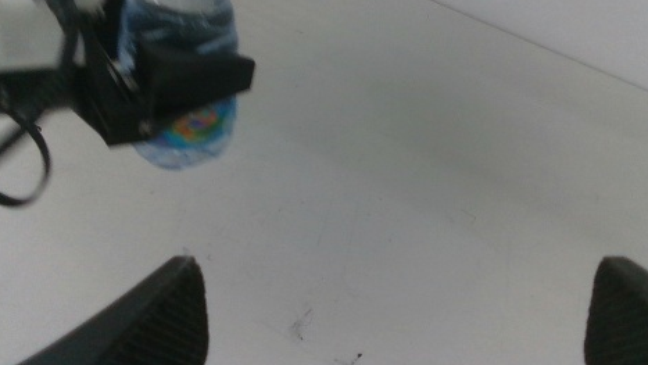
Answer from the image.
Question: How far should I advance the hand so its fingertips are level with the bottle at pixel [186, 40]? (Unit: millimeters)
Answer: Roughly 221 millimeters.

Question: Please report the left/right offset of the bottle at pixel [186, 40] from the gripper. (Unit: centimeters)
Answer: 10 centimeters left.

